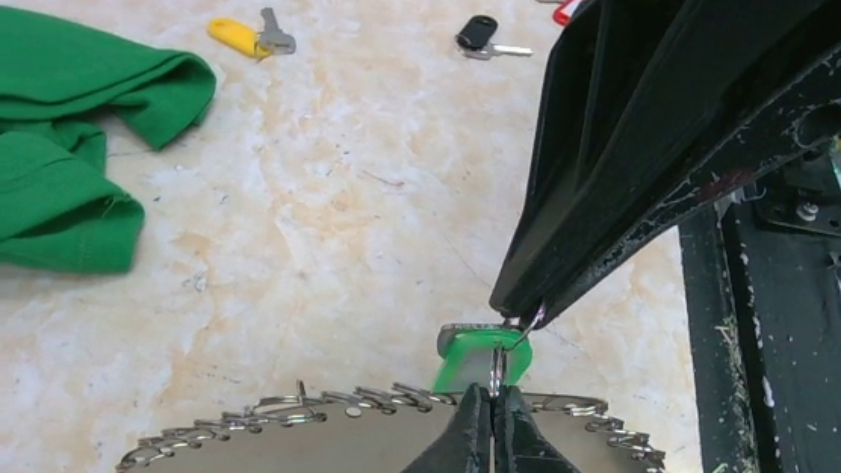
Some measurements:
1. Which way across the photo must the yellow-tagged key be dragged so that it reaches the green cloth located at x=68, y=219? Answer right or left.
Left
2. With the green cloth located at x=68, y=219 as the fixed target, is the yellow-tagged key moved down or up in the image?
Down
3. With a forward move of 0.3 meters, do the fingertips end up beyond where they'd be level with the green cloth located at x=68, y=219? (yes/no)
Yes
